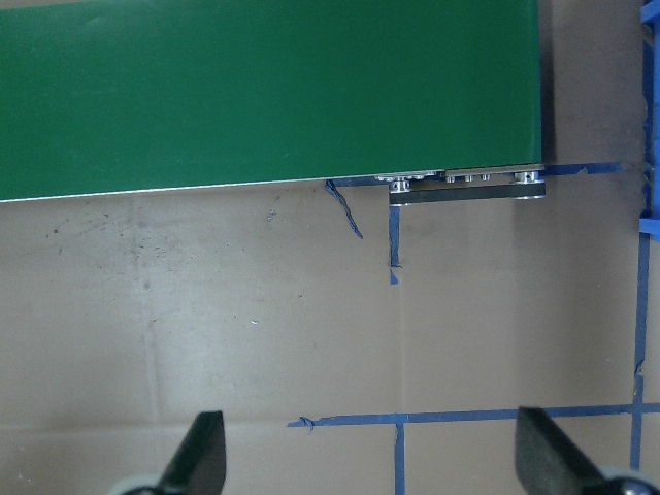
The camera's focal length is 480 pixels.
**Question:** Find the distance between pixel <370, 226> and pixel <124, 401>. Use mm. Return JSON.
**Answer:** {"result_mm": 306}

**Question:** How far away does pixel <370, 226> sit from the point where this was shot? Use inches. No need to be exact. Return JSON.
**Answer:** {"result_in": 18}

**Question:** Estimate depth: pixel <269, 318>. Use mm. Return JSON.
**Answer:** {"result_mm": 474}

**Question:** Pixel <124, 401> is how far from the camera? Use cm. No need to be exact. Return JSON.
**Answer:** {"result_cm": 49}

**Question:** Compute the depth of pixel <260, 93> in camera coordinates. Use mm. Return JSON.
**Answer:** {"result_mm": 379}

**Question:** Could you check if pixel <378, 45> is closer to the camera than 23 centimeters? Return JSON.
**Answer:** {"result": false}

